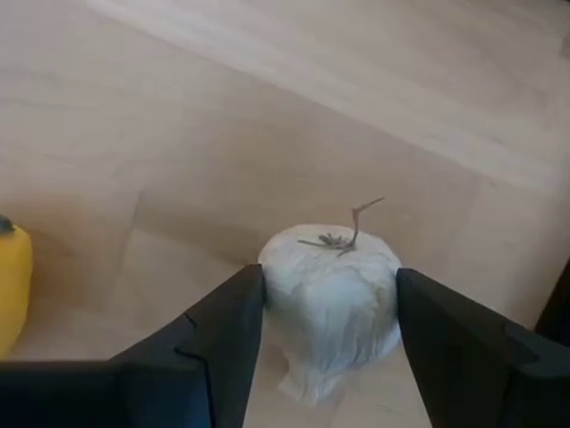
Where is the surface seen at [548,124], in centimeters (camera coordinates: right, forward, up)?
(8.9, 12.6, 3.0)

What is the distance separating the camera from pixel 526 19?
0.120 metres

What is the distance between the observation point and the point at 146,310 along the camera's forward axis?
5.12 inches

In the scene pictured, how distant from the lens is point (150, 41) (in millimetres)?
116

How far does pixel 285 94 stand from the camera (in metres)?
0.120

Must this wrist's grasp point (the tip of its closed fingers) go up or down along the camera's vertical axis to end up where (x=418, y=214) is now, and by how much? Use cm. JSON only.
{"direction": "up", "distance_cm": 1.9}

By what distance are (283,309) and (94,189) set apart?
0.231 feet

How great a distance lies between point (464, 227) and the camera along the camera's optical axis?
131 mm

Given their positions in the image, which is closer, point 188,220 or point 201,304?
point 201,304

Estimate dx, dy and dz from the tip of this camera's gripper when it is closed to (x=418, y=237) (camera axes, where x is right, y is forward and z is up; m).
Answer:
(0.031, 0.022, 0.011)

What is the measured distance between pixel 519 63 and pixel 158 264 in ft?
0.443

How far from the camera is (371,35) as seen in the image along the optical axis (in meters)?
0.119

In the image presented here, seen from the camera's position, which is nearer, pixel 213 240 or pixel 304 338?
pixel 304 338

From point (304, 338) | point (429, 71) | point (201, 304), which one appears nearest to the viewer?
point (201, 304)

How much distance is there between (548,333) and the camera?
0.137 metres

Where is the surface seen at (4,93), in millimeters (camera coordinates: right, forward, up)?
(-83, 116, 36)

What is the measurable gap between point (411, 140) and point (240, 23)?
0.212 ft

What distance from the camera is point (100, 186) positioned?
0.122 m

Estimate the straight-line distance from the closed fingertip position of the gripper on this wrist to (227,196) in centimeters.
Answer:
4.4

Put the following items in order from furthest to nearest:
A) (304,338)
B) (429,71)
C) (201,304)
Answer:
(429,71), (304,338), (201,304)

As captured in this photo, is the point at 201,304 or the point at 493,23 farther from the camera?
the point at 493,23

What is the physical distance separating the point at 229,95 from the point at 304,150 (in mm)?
29

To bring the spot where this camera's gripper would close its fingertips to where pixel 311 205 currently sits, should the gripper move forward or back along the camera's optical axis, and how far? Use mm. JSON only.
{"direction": "forward", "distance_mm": 18}

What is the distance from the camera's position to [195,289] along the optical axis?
0.130m

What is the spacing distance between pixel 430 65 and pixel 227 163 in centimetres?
7.2

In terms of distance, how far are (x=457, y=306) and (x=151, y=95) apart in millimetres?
102

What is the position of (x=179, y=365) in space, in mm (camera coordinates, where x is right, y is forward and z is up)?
(-15, 56, -22)
